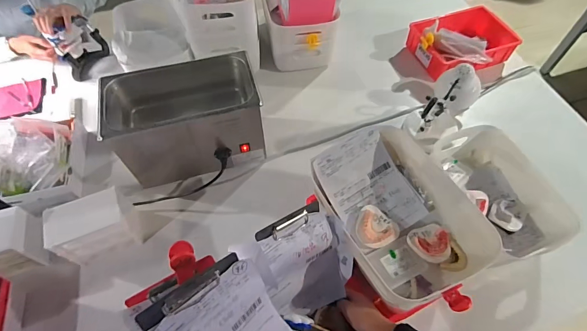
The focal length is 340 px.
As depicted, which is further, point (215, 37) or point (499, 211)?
point (215, 37)

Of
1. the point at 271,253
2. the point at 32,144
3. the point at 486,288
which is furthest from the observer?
the point at 32,144

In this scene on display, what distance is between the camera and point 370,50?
1155 mm

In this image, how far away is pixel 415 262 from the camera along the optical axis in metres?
0.61

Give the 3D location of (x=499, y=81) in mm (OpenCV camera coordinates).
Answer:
(669, -271, 1073)

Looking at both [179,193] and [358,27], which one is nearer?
[179,193]

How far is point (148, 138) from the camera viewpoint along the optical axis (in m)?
0.84

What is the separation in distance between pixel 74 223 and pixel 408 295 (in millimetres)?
719

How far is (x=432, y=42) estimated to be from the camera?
3.379 ft

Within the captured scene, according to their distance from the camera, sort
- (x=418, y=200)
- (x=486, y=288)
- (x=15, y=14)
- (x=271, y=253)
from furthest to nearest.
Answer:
(x=15, y=14)
(x=486, y=288)
(x=418, y=200)
(x=271, y=253)

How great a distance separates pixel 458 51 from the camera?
101.8cm

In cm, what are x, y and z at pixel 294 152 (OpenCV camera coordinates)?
(0.4, -3.8, 94.5)

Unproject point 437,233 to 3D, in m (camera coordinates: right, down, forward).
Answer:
(0.274, 0.129, 0.635)

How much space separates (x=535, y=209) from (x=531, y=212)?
17mm

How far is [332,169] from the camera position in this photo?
0.65 meters

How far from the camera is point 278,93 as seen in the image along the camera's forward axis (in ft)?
3.75

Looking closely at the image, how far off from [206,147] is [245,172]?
130 millimetres

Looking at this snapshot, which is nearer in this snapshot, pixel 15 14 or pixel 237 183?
pixel 237 183

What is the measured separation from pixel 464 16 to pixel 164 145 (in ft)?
3.72

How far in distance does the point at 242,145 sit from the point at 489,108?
749mm

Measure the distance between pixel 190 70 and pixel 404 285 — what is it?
635mm

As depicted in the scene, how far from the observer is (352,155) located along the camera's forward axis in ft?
2.15

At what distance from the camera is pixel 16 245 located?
0.70 metres
